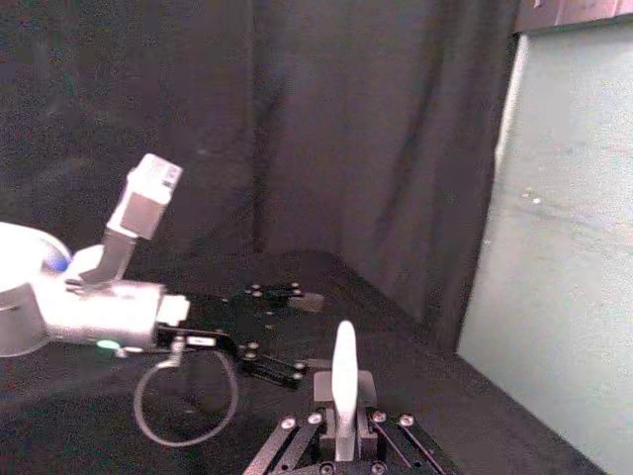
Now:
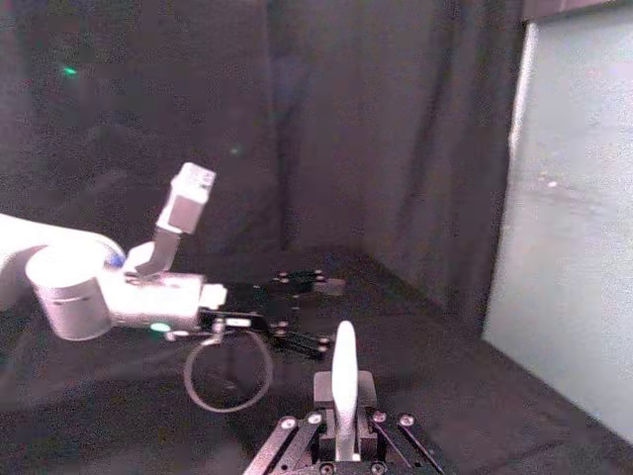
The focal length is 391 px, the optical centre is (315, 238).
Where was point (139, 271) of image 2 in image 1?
[85, 279]
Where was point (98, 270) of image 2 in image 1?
[34, 275]
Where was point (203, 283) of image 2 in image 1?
[162, 294]
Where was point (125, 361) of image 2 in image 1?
[68, 376]
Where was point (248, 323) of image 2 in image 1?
[213, 342]
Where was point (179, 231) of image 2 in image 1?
[133, 234]
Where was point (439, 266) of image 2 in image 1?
[417, 278]
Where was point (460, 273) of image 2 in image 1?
[438, 286]
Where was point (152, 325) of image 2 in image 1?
[99, 341]
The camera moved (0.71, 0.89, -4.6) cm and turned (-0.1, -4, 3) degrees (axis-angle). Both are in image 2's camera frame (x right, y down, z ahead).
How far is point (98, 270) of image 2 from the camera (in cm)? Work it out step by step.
In image 1: (34, 275)
Lens distortion: small
Corrected for the turn = (34, 275) rotated by (0.1, 4, -3) degrees = (76, 286)
Disparity in x = 76 - 98 = -22 px
Pixels from centre = 76 - 315 = -239 px
Depth = (focal length * move right - pixels from centre * move ahead) / disparity = (391 * 0.71 - (-239) * (-4.6)) / (-22) = (277.61 - 1099.4) / (-22) = -821.79 / (-22) = 37.4 cm
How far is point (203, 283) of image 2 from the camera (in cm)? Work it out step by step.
In image 1: (162, 294)
Lens distortion: small
Corrected for the turn = (162, 294) rotated by (0.1, 4, -3) degrees = (196, 299)
Disparity in y = 299 - 283 = 16 px
Pixels from centre = 299 - 238 = 61 px
Depth = (focal length * move down - pixels from centre * move ahead) / disparity = (391 * 0.89 - 61 * (-4.6)) / 16 = (347.99 - (-280.6)) / 16 = 628.59 / 16 = 39.3 cm
